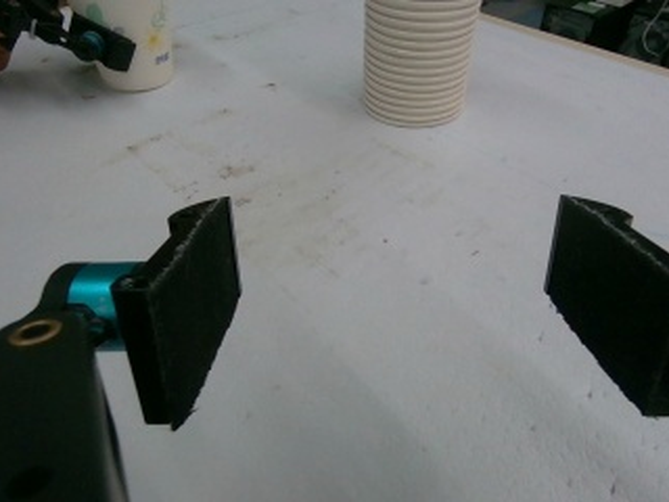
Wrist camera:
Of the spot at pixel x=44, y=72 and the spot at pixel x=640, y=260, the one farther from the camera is the spot at pixel x=44, y=72.
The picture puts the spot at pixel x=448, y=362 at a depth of 17.7 cm.
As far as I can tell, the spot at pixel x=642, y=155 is 27.2 cm from the camera.
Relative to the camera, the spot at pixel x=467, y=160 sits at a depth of 27.5 cm.
